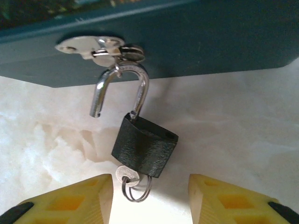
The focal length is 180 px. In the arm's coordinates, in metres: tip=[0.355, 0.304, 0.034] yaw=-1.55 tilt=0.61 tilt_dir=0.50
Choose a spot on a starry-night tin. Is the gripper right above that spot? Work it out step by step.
Starry-night tin: pixel (196, 37)
Going straight down, the gripper lands at: (156, 178)
Gap right in the image: about 0.026 m
Gap up in the image: about 0.058 m
Image right, in the arm's axes = (cos(yaw), sin(yaw)) = (cos(-1.55), sin(-1.55)) = (0.021, -1.000)
Image up, in the arm's axes = (-sin(yaw), cos(yaw)) = (1.000, 0.021)
Move = gap right * image right + gap up * image up = 0.026 * (0.021, -1.000) + 0.058 * (1.000, 0.021) = (0.059, -0.025) m
Target = tip + move = (0.355, 0.304) + (0.059, -0.025) = (0.414, 0.279) m
Length of the move = sqrt(0.059^2 + (-0.025)^2) = 0.064 m
Lined up (within 0.02 m)? 0.064 >= 0.02, so no
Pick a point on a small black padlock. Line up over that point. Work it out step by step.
Small black padlock: pixel (144, 145)
Going straight down, the gripper lands at: (156, 178)
Gap right in the image: about -0.003 m
Gap up in the image: about 0.019 m
Image right, in the arm's axes = (cos(yaw), sin(yaw)) = (cos(-1.55), sin(-1.55)) = (0.021, -1.000)
Image up, in the arm's axes = (-sin(yaw), cos(yaw)) = (1.000, 0.021)
Move = gap right * image right + gap up * image up = -0.003 * (0.021, -1.000) + 0.019 * (1.000, 0.021) = (0.019, 0.003) m
Target = tip + move = (0.355, 0.304) + (0.019, 0.003) = (0.374, 0.307) m
Length of the move = sqrt(0.019^2 + 0.003^2) = 0.019 m
Already lined up (within 0.02 m)? 0.019 < 0.02, so yes
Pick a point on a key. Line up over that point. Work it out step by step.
Key: pixel (126, 174)
Going straight down, the gripper lands at: (156, 178)
Gap right in the image: about -0.023 m
Gap up in the image: about -0.002 m
Image right, in the arm's axes = (cos(yaw), sin(yaw)) = (cos(-1.55), sin(-1.55)) = (0.021, -1.000)
Image up, in the arm's axes = (-sin(yaw), cos(yaw)) = (1.000, 0.021)
Move = gap right * image right + gap up * image up = -0.023 * (0.021, -1.000) + (-0.002) * (1.000, 0.021) = (-0.002, 0.023) m
Target = tip + move = (0.355, 0.304) + (-0.002, 0.023) = (0.353, 0.327) m
Length of the move = sqrt((-0.002)^2 + 0.023^2) = 0.023 m
Already lined up (within 0.02 m)? 0.023 >= 0.02, so no
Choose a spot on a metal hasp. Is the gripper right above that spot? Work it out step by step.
Metal hasp: pixel (100, 48)
Going straight down, the gripper lands at: (156, 178)
Gap right in the image: about -0.005 m
Gap up in the image: about 0.055 m
Image right, in the arm's axes = (cos(yaw), sin(yaw)) = (cos(-1.55), sin(-1.55)) = (0.021, -1.000)
Image up, in the arm's axes = (-sin(yaw), cos(yaw)) = (1.000, 0.021)
Move = gap right * image right + gap up * image up = -0.005 * (0.021, -1.000) + 0.055 * (1.000, 0.021) = (0.055, 0.006) m
Target = tip + move = (0.355, 0.304) + (0.055, 0.006) = (0.410, 0.310) m
Length of the move = sqrt(0.055^2 + 0.006^2) = 0.055 m
Lined up (within 0.02 m)? 0.055 >= 0.02, so no
